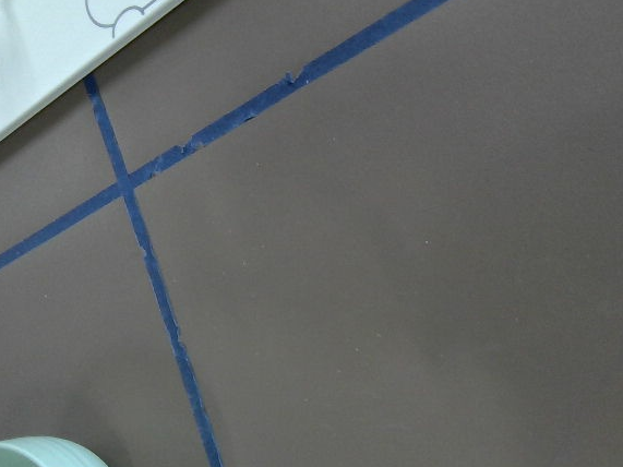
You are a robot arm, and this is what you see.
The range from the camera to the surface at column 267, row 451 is 28.2cm.
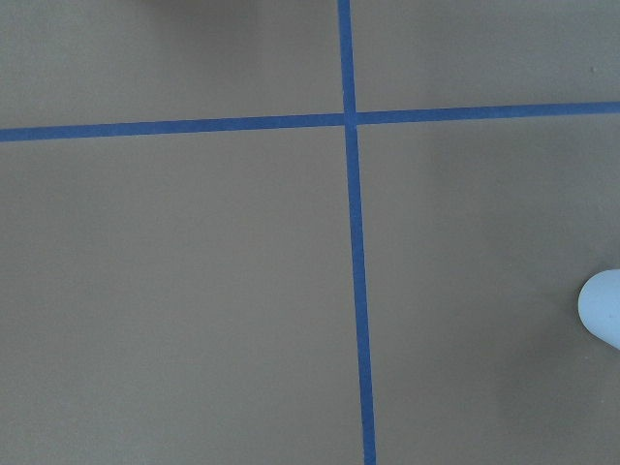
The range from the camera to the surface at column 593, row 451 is 37.6cm.
